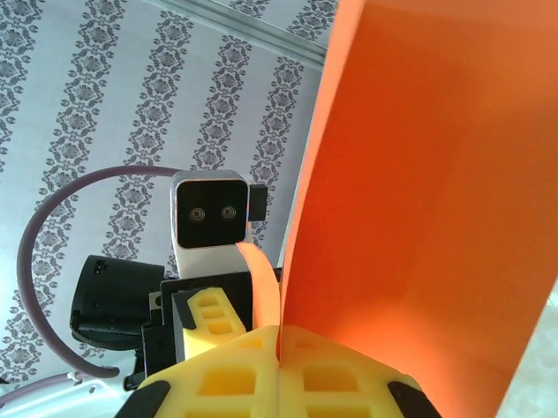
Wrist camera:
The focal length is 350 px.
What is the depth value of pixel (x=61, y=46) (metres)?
0.619 m.

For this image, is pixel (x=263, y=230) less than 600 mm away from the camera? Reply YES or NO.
NO.

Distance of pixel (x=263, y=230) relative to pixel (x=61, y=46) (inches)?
20.5 in.

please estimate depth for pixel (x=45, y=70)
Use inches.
24.2 in.

